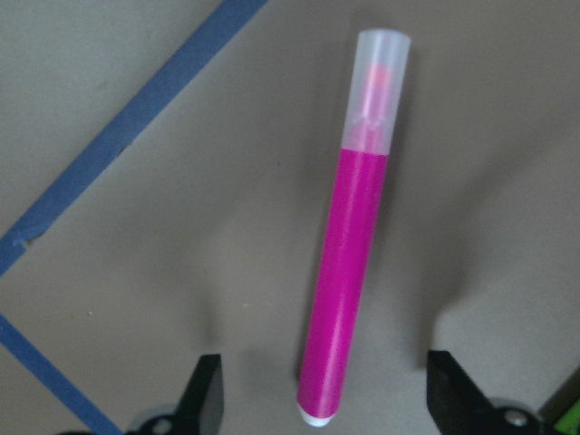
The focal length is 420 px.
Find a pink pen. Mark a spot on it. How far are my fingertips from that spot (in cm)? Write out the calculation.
Where the fingertips would meet: pixel (323, 372), depth ~ 16.0 cm
Pink pen: pixel (381, 47), depth ~ 12.5 cm
Ahead = object depth - fingertip depth = 12.5 - 16.0 = -3.5 cm
Right of the fingertips ~ 1.5 cm
Down from the fingertips ~ -11.0 cm
Straight-line distance = sqrt(ahead**2 + right**2 + down**2) = sqrt((-3.5)**2 + 1.5**2 + (-11.0)**2) = 11.6 cm
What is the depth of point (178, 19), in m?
0.137
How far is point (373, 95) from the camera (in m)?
0.129
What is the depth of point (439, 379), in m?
0.139
